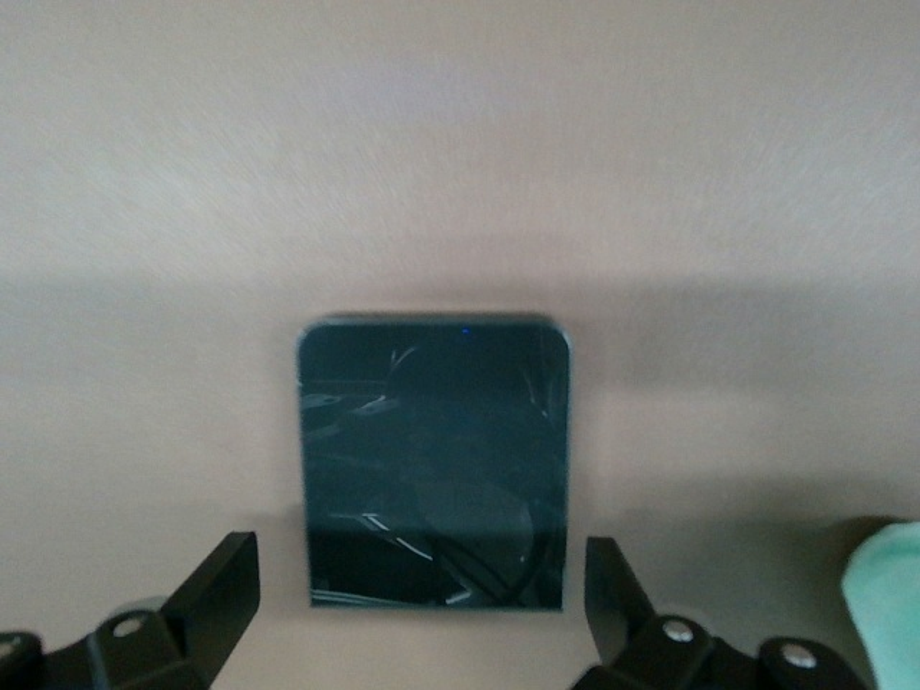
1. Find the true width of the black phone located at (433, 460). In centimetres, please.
My estimate is 7.5 cm.
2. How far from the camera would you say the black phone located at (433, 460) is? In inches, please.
Maybe 6.2 in.
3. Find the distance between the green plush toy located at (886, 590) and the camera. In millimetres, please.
151 mm, roughly.
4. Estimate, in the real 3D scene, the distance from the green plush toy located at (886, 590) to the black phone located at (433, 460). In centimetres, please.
Looks like 12.9 cm.
